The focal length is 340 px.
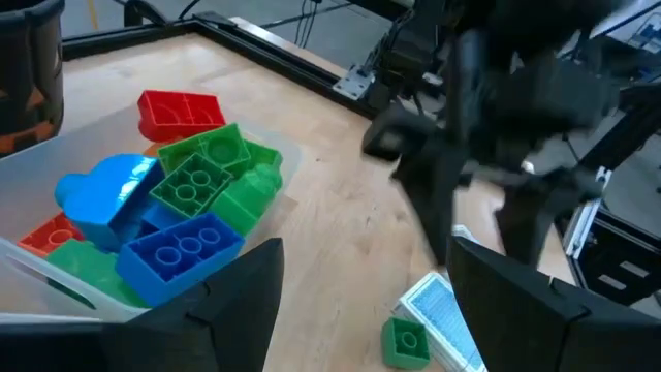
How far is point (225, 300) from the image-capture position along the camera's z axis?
0.07 metres

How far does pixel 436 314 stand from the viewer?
29.9cm

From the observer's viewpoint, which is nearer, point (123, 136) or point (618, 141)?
point (123, 136)

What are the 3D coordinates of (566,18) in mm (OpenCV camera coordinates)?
(146, -107, 208)

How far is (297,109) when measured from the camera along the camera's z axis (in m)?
0.53

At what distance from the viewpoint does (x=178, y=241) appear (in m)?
0.19

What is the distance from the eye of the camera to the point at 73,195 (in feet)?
0.69

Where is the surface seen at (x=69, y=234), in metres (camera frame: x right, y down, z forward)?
(-0.182, 0.031, 0.229)

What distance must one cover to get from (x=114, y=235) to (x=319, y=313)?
0.16 meters

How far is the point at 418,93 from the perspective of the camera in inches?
23.97

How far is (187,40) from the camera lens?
577mm

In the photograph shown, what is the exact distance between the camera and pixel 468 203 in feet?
1.65

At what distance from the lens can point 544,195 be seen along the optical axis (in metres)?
0.24

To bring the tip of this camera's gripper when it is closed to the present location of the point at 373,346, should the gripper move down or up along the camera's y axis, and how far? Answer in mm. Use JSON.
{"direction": "down", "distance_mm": 110}

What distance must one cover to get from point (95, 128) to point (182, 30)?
0.42 meters

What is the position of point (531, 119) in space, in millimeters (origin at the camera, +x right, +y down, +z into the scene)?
(123, -44, 207)

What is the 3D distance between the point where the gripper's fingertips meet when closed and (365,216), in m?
0.29

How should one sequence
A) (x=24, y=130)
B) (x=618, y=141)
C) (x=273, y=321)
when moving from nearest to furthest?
(x=273, y=321), (x=24, y=130), (x=618, y=141)

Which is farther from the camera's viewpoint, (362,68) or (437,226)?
(362,68)

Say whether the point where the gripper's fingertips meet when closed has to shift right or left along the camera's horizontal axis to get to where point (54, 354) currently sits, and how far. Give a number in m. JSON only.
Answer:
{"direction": "left", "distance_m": 0.040}

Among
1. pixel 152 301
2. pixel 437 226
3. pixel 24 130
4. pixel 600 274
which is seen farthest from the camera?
pixel 600 274

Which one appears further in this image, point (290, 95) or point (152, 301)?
point (290, 95)

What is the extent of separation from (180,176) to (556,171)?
0.28 meters

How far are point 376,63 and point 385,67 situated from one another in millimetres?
21

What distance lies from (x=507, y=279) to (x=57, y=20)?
32.0cm

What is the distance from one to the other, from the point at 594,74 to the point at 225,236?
24.1cm

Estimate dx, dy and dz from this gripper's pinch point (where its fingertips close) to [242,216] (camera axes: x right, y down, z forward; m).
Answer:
(-0.071, -0.001, 0.114)
